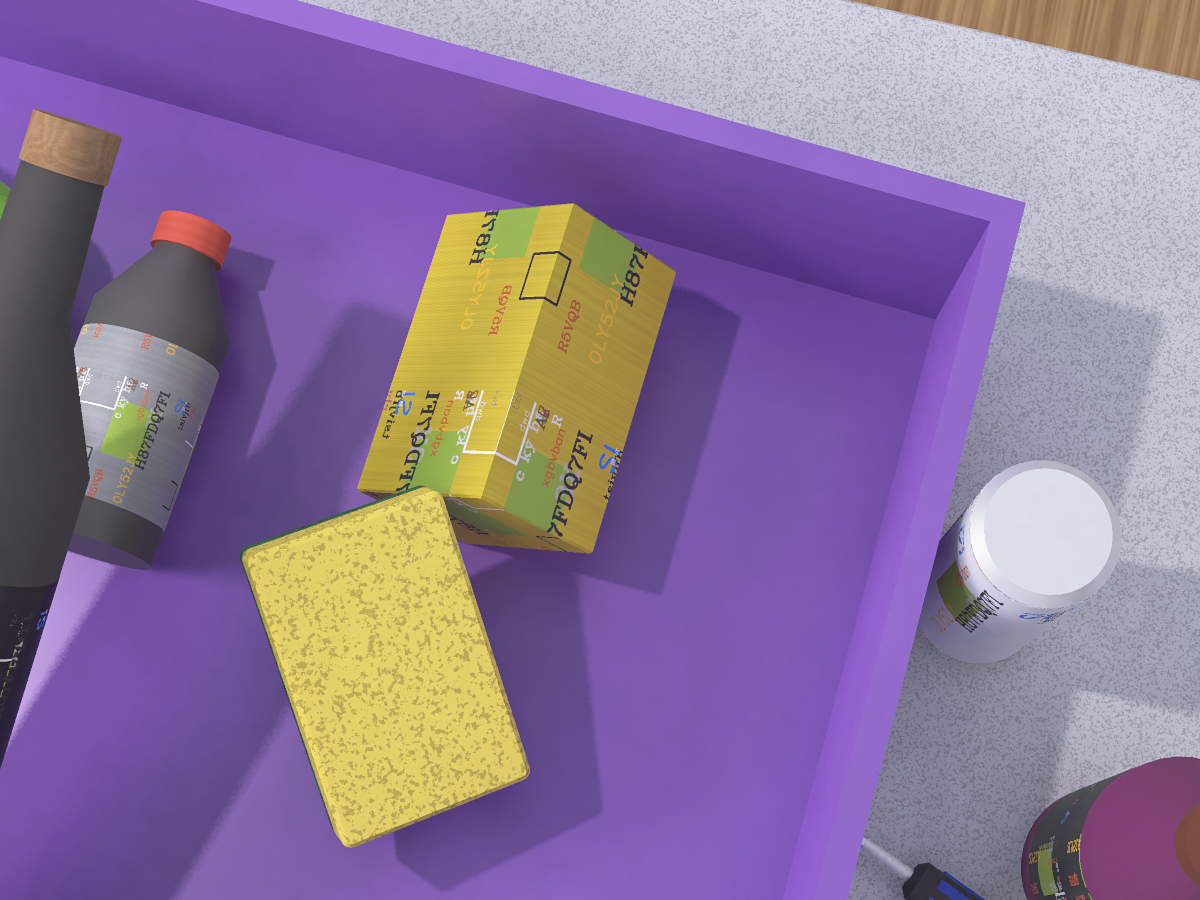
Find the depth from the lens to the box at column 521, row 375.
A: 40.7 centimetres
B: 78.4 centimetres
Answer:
B: 78.4 centimetres
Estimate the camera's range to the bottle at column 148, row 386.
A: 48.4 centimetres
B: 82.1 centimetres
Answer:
B: 82.1 centimetres
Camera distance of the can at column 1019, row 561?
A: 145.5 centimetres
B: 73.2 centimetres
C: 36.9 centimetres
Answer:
B: 73.2 centimetres
